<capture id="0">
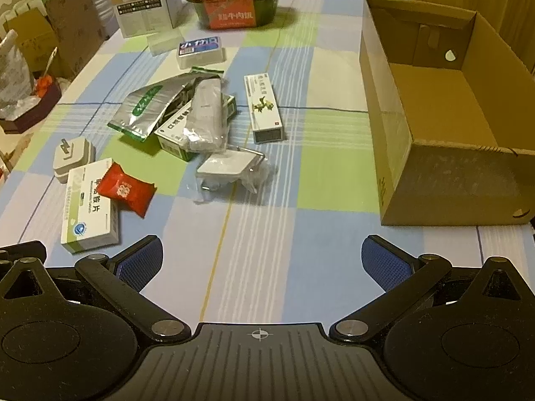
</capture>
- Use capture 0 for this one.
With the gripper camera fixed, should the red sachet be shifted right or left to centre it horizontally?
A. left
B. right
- B.
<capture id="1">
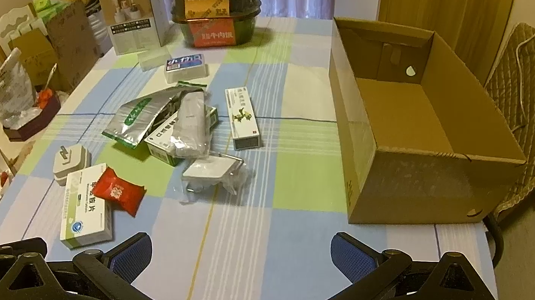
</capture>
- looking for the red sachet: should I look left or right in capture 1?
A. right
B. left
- B.
